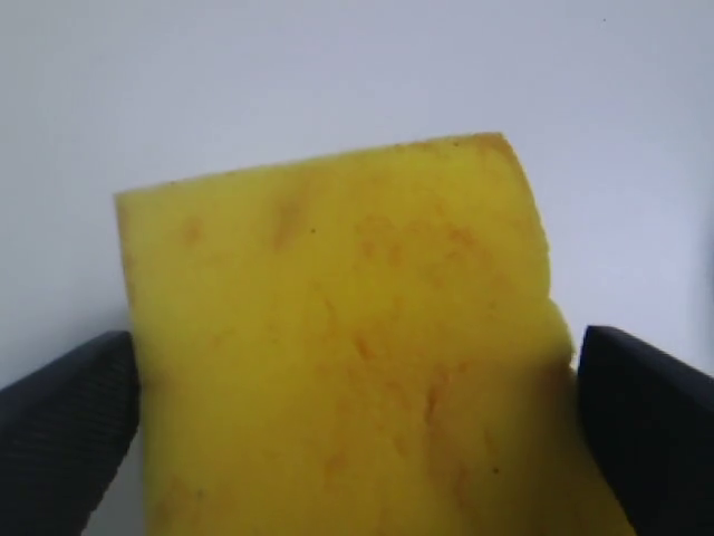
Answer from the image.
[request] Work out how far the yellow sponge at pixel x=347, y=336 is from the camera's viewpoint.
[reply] 12.0 cm
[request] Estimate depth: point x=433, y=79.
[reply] 23.5 cm
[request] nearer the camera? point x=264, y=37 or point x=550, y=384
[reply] Point x=550, y=384
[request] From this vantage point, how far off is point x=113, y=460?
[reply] 11.0 cm
